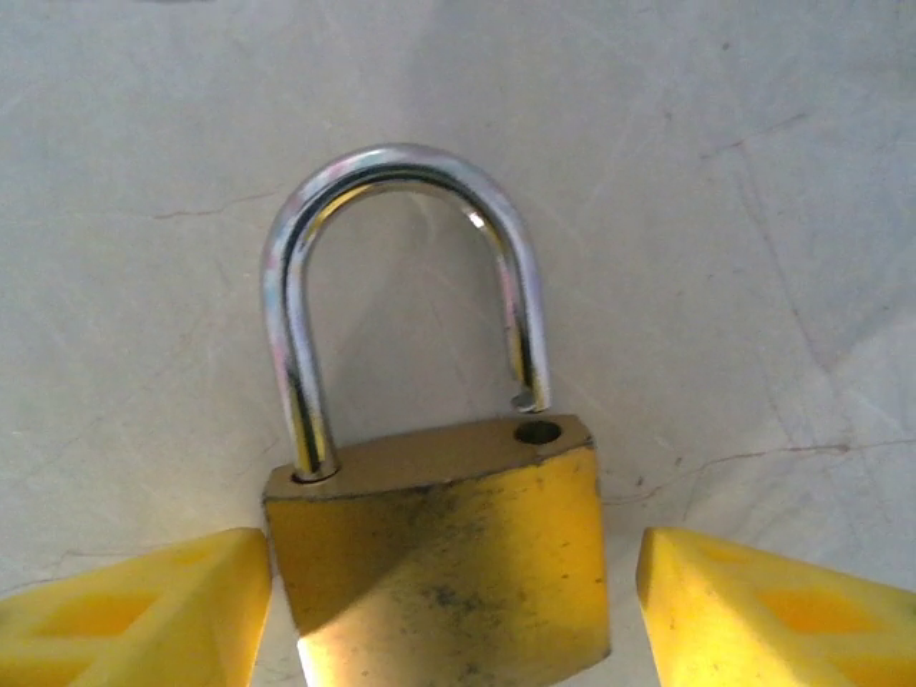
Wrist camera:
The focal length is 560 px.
Operator: how far is the silver shackle at (398, 165) in front of gripper along the direction its pointing
Report lengths in cm. Roughly is fine.
Robot: 1 cm
Operator: To point the jaws dead-on at the silver shackle at (398, 165), how much should they move horizontally and vertically in the gripper frame (cm)? Roughly is fine.
Robot: 1 cm to the left / 6 cm up
Operator: depth of the padlock at (440, 551)
Report lengths in cm. Roughly is fine.
Robot: 8 cm
